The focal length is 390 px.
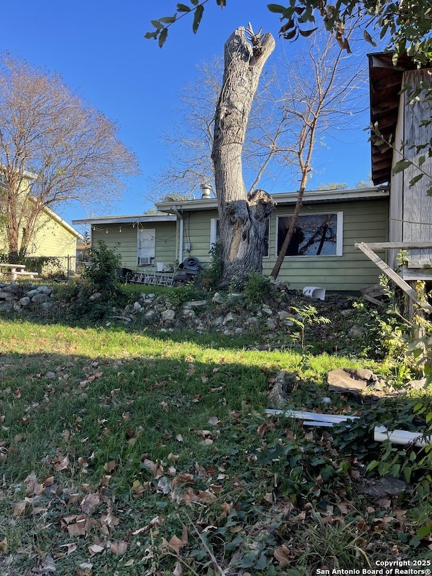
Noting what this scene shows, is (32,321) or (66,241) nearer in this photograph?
(32,321)

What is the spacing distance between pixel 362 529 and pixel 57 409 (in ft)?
8.96

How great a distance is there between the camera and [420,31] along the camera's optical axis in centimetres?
153

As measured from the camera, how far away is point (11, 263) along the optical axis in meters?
16.4

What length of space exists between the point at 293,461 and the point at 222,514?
1.85 ft

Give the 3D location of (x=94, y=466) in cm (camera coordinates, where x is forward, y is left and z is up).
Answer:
(285, 89, -132)

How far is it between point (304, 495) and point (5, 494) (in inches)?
77.3

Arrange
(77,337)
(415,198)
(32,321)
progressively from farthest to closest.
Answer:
1. (32,321)
2. (77,337)
3. (415,198)

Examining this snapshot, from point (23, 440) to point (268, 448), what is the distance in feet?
6.63

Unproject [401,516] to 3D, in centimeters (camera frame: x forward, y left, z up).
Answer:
(217, -105, -129)

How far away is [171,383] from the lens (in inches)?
165

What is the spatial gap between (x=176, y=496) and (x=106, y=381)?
6.52 ft

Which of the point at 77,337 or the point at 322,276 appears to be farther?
the point at 322,276

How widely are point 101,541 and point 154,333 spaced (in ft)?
16.2

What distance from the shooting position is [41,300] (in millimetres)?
8891

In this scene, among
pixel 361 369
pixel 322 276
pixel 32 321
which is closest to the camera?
pixel 361 369

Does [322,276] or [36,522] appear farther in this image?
[322,276]

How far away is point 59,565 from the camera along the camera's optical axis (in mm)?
2031

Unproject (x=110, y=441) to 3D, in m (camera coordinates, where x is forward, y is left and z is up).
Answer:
(3.05, 0.84, -1.21)

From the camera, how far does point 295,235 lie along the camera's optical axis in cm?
1151

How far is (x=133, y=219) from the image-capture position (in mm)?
13828

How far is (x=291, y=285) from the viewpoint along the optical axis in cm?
1138

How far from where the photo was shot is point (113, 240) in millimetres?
14797
